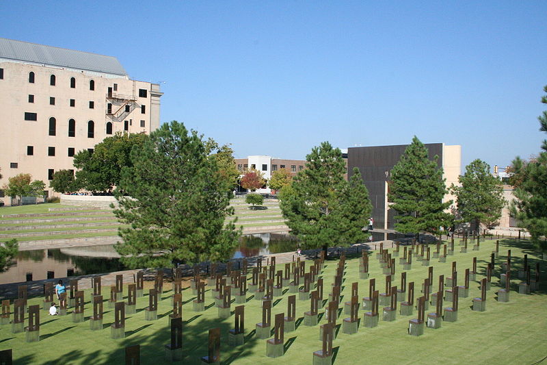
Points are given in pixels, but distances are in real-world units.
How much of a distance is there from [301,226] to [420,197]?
44.4 feet

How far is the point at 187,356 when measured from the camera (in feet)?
42.1

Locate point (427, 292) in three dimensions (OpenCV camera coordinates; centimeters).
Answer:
(572, 408, 1730)

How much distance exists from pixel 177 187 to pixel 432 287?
42.7 ft

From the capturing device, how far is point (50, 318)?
17.0 metres

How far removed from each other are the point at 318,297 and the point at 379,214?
37.6 m

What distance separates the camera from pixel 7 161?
210 ft

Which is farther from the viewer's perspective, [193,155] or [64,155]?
[64,155]

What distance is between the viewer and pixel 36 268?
29.2 m

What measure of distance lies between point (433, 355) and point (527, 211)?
8730 millimetres

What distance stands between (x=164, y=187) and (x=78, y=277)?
24.4ft

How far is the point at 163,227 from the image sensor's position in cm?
2339

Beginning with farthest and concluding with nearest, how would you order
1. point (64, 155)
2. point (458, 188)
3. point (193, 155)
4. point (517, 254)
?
point (64, 155) → point (458, 188) → point (517, 254) → point (193, 155)

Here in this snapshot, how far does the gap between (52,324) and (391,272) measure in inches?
638

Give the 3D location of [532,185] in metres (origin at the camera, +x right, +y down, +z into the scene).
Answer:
(10.12, 0.13, 18.11)

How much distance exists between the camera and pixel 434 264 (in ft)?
92.6

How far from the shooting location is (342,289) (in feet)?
71.1

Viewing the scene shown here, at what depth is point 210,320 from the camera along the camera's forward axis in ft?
54.0

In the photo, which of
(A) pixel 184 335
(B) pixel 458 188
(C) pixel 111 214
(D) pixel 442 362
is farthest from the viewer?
(C) pixel 111 214

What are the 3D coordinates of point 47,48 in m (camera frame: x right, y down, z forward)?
(-35.41, -21.00, 72.75)

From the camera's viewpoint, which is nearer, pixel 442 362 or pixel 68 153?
pixel 442 362

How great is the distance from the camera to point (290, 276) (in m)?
24.3

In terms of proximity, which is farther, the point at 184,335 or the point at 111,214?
the point at 111,214
